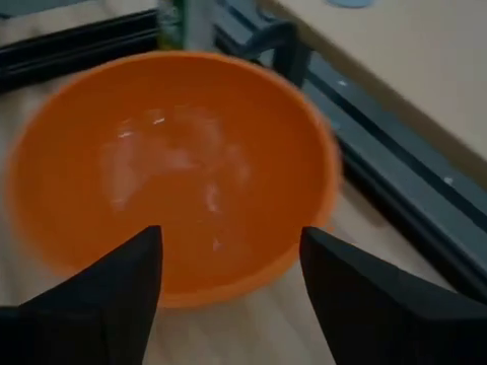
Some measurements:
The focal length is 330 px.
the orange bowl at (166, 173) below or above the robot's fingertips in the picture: Above
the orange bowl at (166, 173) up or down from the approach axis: Down
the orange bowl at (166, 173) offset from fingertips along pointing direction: 18.5 cm
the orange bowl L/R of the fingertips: Left
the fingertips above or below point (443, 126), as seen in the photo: Below
